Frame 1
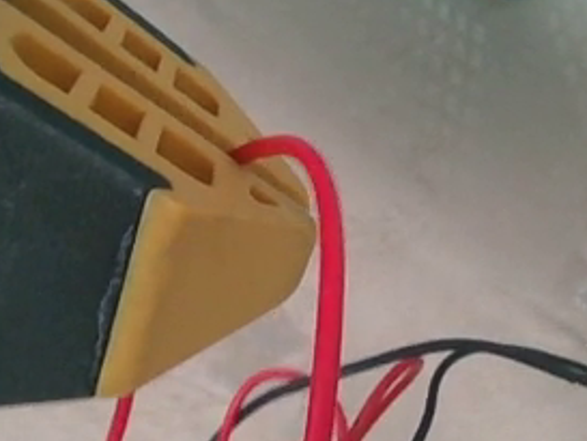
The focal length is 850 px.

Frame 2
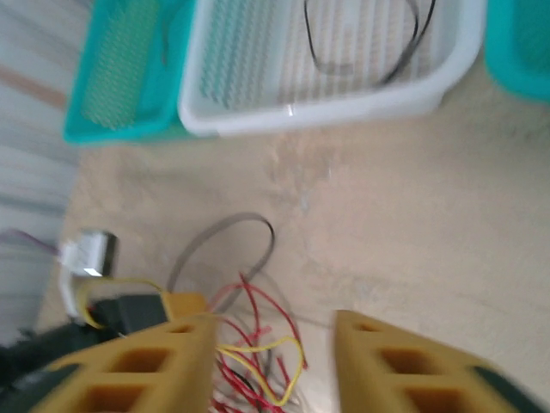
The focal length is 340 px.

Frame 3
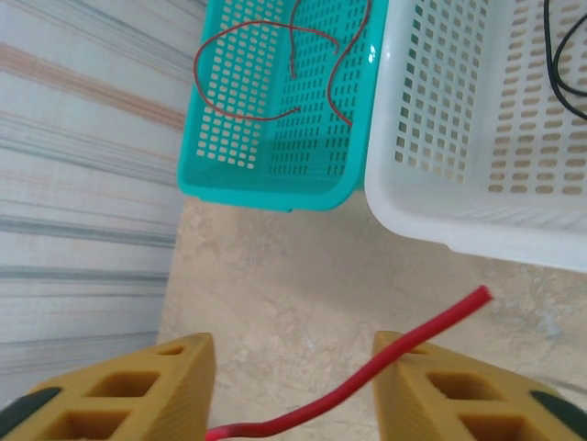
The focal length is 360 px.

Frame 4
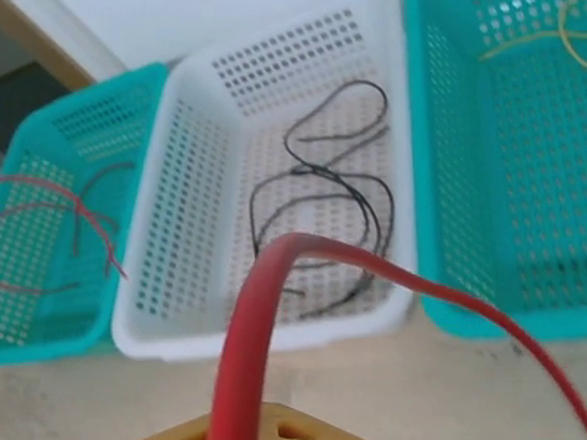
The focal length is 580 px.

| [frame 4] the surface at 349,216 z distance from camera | 55.1 centimetres |
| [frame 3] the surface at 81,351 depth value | 60.9 centimetres |
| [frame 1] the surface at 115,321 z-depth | 11.7 centimetres |
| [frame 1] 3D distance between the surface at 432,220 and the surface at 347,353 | 6.7 centimetres |
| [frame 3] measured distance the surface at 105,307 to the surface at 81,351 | 8.0 centimetres |
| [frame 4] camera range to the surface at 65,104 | 72.6 centimetres |
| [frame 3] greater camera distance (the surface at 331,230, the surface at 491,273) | the surface at 331,230 |
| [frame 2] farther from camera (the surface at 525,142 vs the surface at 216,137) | the surface at 216,137 |
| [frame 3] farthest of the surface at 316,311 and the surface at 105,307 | the surface at 105,307 |
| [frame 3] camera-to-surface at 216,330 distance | 51.0 centimetres |
